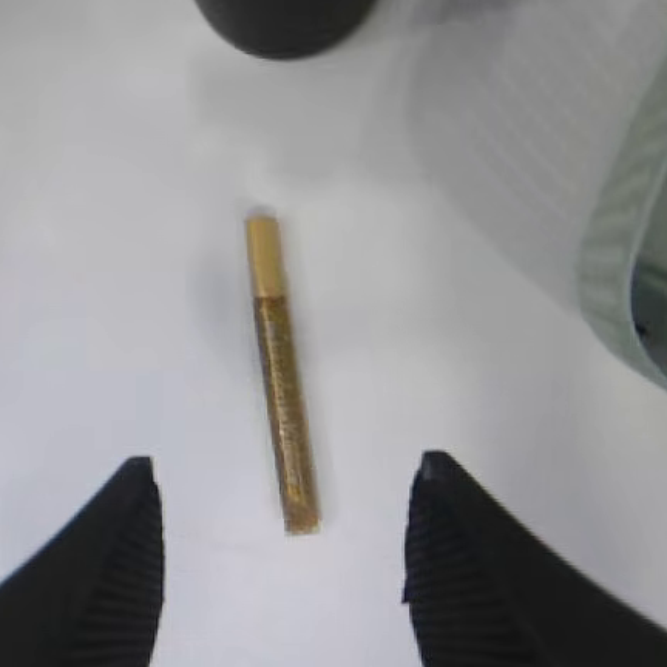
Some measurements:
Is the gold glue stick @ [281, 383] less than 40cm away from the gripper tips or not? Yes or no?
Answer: yes
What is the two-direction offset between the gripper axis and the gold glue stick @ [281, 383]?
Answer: 0.3cm right / 7.4cm down
